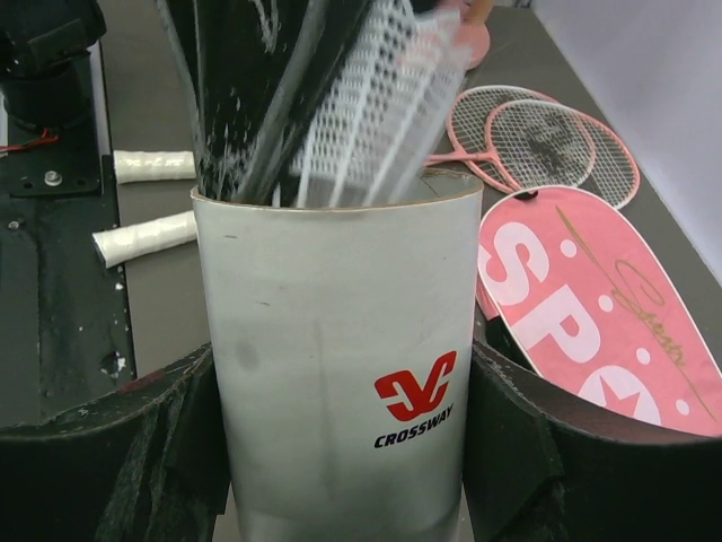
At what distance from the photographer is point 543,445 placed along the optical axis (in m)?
0.069

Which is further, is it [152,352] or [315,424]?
[152,352]

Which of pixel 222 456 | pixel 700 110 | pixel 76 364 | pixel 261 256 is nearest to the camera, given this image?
pixel 261 256

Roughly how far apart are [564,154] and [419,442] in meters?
0.612

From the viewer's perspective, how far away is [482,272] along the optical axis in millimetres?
449

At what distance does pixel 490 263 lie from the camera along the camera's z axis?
0.456m

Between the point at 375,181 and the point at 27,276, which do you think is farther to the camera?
the point at 27,276

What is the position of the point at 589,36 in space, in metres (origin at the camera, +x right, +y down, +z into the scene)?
(0.389, -0.404, 0.743)

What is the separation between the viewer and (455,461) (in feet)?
0.343

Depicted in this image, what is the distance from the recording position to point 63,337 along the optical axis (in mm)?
339

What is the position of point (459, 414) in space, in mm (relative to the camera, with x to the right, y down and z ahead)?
(23, 32, 102)

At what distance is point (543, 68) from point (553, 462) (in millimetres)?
794

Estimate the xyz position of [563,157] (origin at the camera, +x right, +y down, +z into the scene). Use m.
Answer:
(0.276, -0.160, 0.599)

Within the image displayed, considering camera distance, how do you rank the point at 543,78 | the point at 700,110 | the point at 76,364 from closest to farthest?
the point at 76,364 < the point at 700,110 < the point at 543,78

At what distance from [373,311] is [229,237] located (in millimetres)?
28

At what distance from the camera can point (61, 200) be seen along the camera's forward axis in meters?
0.388

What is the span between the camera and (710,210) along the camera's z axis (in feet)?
2.014

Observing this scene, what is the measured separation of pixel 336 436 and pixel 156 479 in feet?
0.110

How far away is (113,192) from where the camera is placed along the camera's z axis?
16.08 inches

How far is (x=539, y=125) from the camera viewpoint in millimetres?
617

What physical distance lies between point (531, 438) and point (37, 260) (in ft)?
1.350

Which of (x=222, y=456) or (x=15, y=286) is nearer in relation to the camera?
(x=222, y=456)

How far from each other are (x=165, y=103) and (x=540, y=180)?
455 mm
